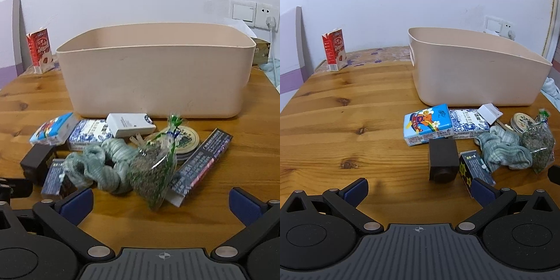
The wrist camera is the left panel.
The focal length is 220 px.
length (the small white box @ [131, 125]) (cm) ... 6
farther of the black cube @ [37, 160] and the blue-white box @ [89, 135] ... blue-white box
